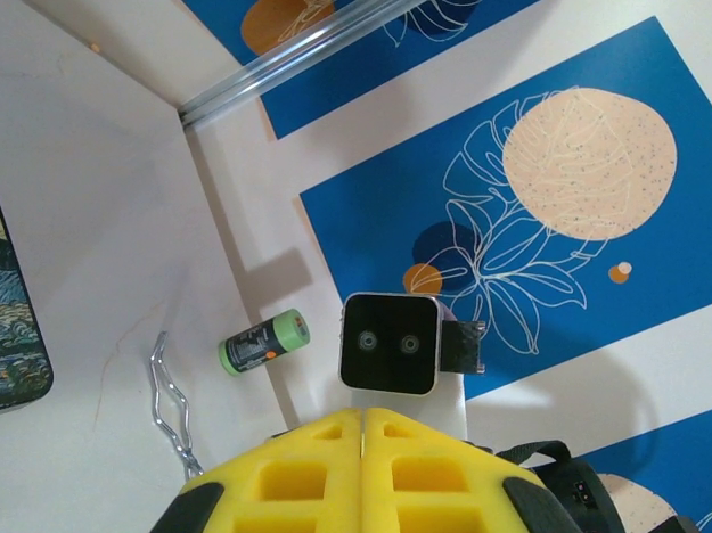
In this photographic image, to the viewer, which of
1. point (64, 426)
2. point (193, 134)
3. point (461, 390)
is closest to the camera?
point (461, 390)

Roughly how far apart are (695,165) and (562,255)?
225 mm

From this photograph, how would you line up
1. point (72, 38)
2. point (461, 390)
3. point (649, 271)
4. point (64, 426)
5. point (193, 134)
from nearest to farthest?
point (461, 390)
point (64, 426)
point (72, 38)
point (649, 271)
point (193, 134)

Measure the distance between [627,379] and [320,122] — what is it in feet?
2.06

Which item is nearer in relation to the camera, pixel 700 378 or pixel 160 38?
pixel 700 378

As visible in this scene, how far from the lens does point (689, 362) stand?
0.61 m

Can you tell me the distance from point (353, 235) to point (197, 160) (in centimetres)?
33.2

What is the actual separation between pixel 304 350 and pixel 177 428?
12.36 inches

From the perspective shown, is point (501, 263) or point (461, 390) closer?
point (461, 390)

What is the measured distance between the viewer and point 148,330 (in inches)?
18.30

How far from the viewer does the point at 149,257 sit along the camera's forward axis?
0.52 meters

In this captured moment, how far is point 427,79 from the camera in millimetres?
749

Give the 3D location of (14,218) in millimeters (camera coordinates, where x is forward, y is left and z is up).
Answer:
(372, 287, 41)

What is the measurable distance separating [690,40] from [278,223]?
2.281 ft

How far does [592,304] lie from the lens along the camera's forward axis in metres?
0.65

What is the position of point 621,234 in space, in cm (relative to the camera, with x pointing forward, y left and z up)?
(64.9, -38.8, 4.7)

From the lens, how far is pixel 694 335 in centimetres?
61.0

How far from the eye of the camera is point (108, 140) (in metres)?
0.55

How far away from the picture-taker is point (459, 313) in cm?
68.8

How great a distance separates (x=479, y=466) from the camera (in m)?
0.07

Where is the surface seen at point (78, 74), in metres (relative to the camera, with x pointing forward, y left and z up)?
(0.547, 0.343, 0.237)

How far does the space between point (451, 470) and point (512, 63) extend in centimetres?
77.9

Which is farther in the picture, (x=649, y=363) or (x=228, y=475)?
(x=649, y=363)
